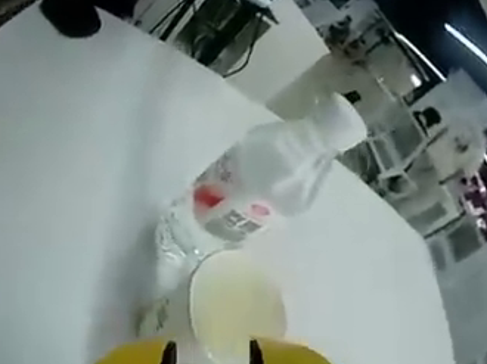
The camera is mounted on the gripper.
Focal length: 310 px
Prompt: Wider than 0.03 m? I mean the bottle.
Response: Yes.

